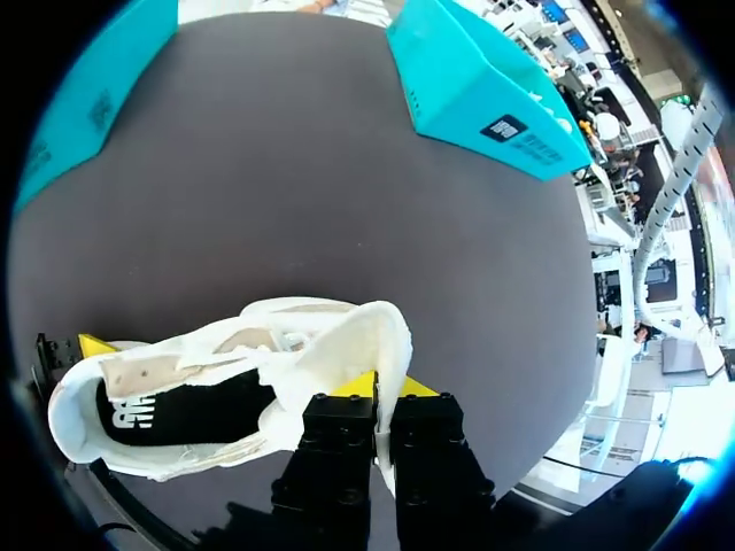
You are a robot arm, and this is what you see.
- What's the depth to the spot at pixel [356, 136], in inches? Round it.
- I'd estimate 9 inches.
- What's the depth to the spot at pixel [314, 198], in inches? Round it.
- I'd estimate 8 inches.
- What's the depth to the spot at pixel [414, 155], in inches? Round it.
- I'd estimate 10 inches.
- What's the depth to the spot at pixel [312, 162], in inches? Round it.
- I'd estimate 8 inches.
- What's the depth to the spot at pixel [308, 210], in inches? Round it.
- I'd estimate 8 inches.
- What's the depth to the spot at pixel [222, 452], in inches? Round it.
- I'd estimate 5 inches.
